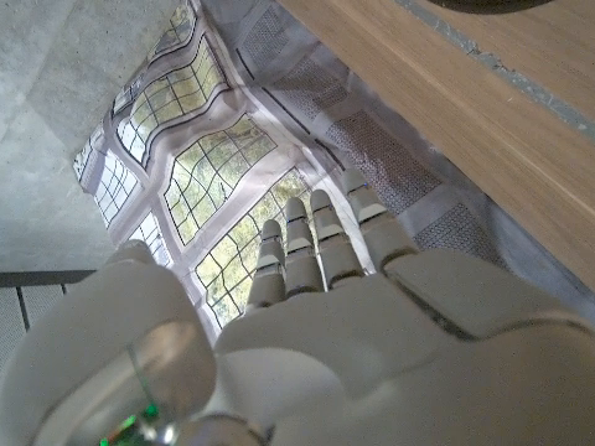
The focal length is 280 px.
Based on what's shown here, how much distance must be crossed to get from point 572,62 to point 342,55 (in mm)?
428

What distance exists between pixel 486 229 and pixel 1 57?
3.884 ft

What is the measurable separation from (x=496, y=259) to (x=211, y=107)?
26.35 inches

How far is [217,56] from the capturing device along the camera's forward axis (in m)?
0.723

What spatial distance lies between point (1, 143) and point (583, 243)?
136.8cm

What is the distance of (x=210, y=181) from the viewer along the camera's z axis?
0.627m

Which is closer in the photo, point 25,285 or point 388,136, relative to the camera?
point 388,136

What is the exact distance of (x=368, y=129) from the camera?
0.562 m

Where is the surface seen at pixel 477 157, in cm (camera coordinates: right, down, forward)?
(25.6, -8.6, 44.8)

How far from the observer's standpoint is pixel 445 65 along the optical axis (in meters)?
0.351

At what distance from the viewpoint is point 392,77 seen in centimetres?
48.7

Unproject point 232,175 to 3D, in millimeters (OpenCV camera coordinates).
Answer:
(-147, -97, 597)

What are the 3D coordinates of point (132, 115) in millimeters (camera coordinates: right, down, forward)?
(-473, -281, 730)

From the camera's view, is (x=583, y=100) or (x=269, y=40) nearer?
(x=583, y=100)

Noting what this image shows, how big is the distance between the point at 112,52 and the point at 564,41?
103.9cm

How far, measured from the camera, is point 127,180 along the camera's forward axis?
80.1 cm

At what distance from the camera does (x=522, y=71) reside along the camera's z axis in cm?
27.4

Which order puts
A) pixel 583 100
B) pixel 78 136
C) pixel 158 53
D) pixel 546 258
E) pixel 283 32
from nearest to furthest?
pixel 583 100 < pixel 546 258 < pixel 283 32 < pixel 158 53 < pixel 78 136

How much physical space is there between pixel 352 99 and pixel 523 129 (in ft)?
1.081

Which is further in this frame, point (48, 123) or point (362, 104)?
point (48, 123)

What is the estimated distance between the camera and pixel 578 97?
251 millimetres

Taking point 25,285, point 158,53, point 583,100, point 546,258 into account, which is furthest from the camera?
point 25,285

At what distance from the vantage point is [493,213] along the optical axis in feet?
1.670
